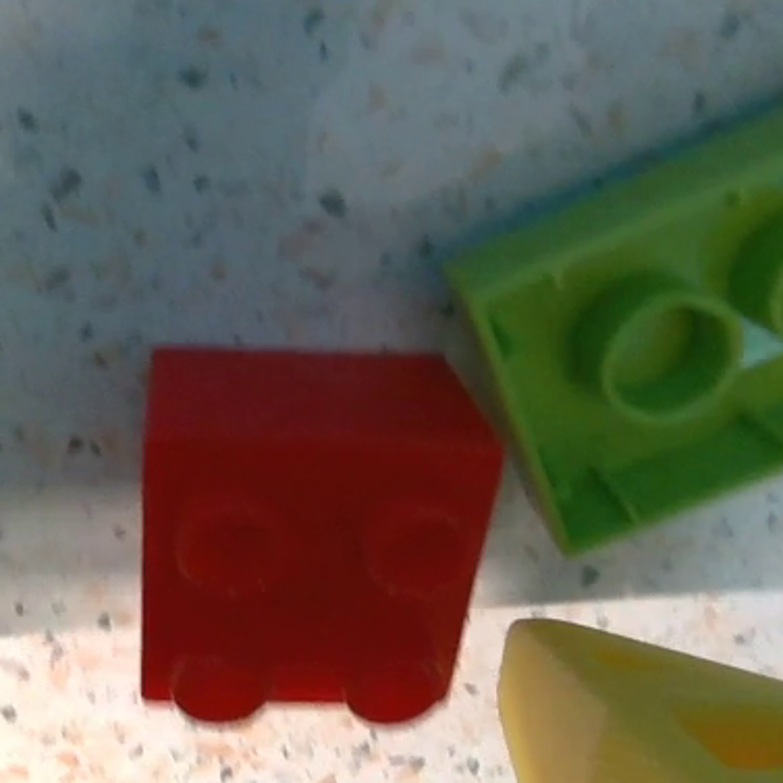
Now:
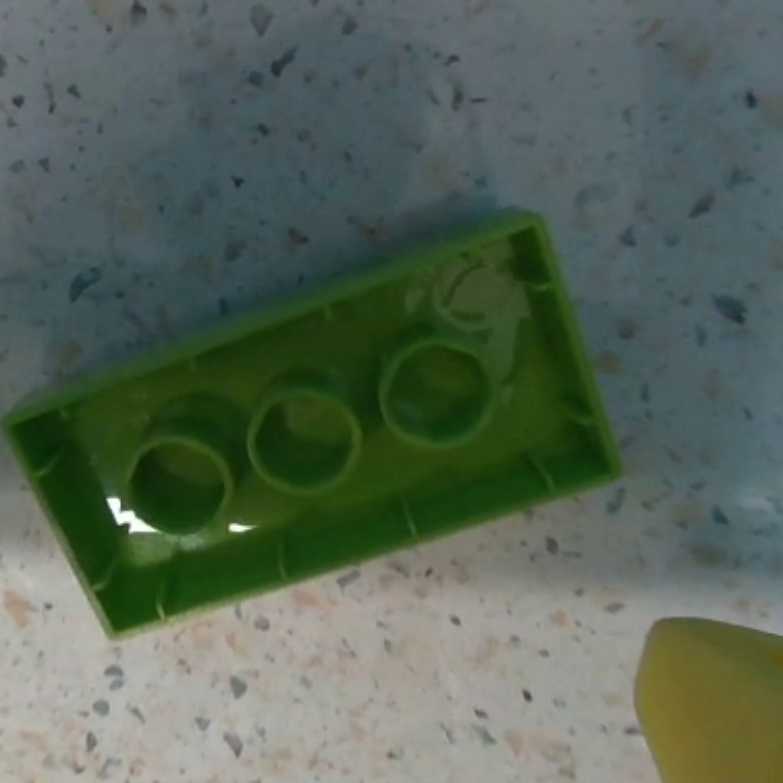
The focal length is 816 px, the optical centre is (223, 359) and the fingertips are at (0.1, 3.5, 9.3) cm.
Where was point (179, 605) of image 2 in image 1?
[653, 506]
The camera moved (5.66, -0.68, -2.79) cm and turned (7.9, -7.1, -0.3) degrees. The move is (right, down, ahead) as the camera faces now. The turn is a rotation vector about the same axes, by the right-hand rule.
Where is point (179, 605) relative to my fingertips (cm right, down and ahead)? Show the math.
Same point in image 1: (653, 506)
Lens distortion: small
Without the rotation = (653, 506) rotated by (-7.9, 7.1, 0.3) degrees = (811, 646)
Disparity in x = 811 − 179 = 632 px
Pixels from centre = 811 − 223 = 588 px
Depth = (focal length × move right − pixels from centre × move ahead) ÷ disparity = (816 × 5.66 − 588 × (-2.79)) ÷ 632 = (4618.56 − (-1640.52)) ÷ 632 = 6259.08 ÷ 632 = 9.9 cm
Right of the camera = (x − centre x) × depth ÷ focal length = (179 − 223) × 9.9 ÷ 816 = -0.5 cm
Down from the camera = (y − centre y) × depth ÷ focal length = (605 − 359) × 9.9 ÷ 816 = 3.0 cm
From the fingertips = (right, down, depth) − fingertips = (-0.5, 3.0, 9.9) − (0.1, 3.5, 9.3) = (-0.6, -0.5, 0.6) cm
Would closing now pinch that exact spot? maybe
